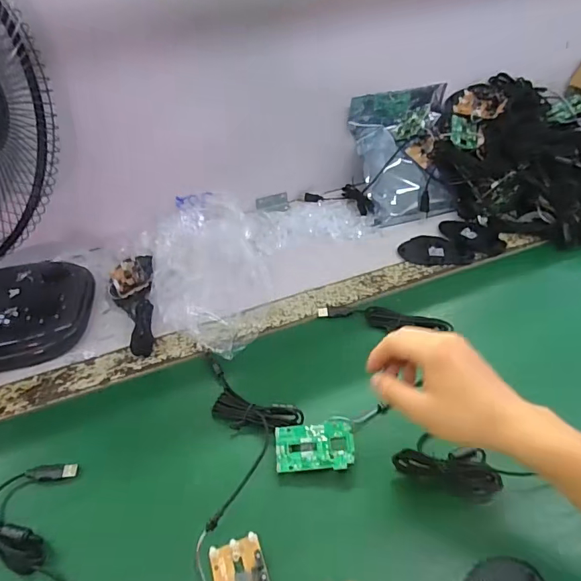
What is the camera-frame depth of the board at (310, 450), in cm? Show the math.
Opposite edges: (275, 448), (354, 444)
Actual size across the line of sight ≈ 8.0 cm
Apparent size = √((354 - 275)² + (448 - 444)²) = 79 px
Focal length ≈ 450 px
Depth = focal length × actual size / apparent size = 450 × 8.0 / 79 = 45.6 cm
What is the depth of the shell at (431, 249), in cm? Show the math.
Opposite edges: (397, 252), (473, 252)
Actual size across the line of sight ≈ 11.7 cm
Apparent size = 473 - 397 = 76 px
Depth = focal length × actual size / apparent size = 450 × 11.7 / 76 = 69.3 cm
